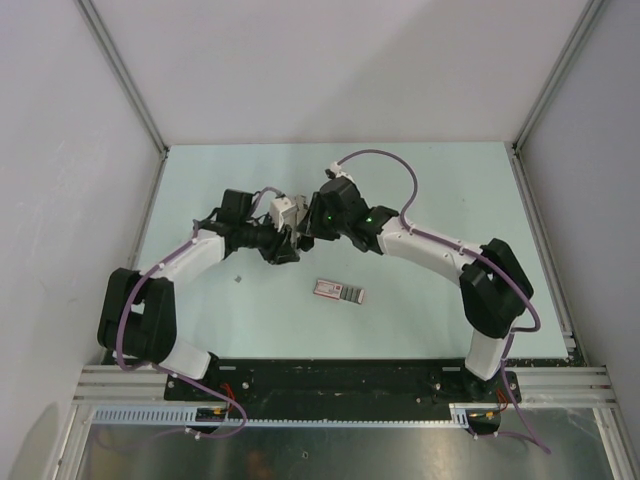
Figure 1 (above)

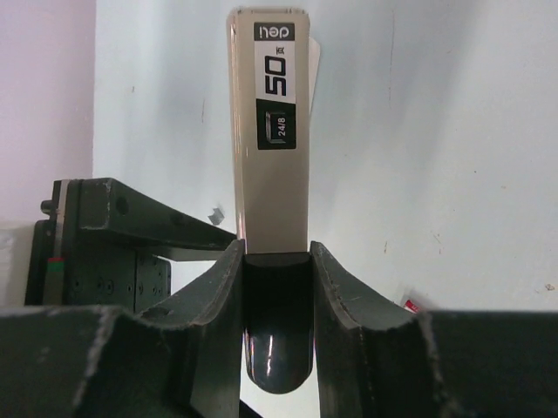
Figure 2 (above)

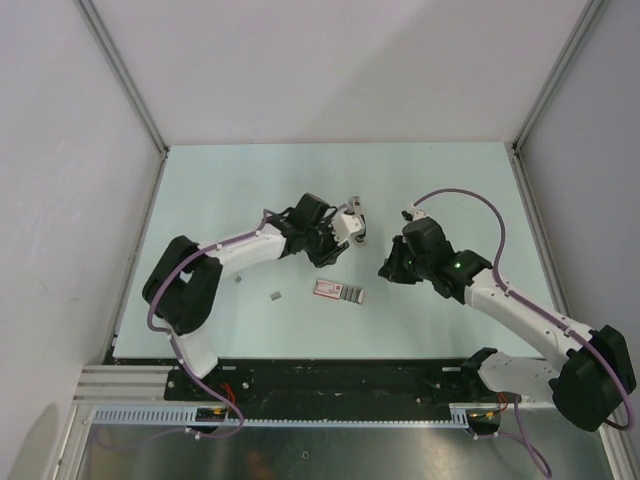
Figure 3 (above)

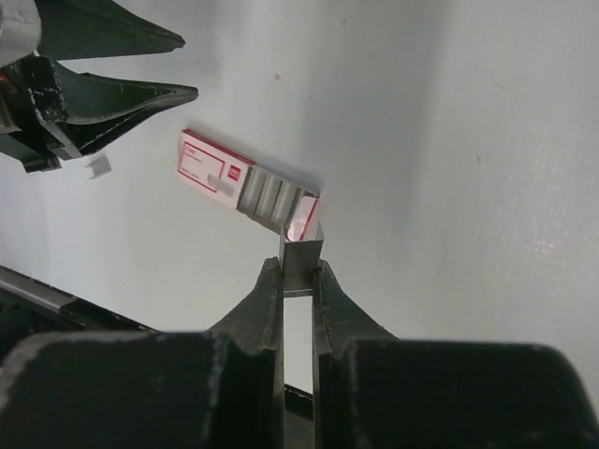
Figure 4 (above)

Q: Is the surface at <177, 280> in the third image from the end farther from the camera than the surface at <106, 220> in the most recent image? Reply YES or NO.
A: YES
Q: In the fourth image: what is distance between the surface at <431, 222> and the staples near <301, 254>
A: about 13.4 cm
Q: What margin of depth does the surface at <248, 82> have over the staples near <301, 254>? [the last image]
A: about 13.7 cm
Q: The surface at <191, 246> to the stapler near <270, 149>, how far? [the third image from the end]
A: about 7.4 cm
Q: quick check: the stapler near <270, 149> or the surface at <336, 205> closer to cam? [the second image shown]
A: the stapler near <270, 149>
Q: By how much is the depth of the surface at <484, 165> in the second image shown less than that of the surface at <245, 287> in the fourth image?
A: 8.6 cm
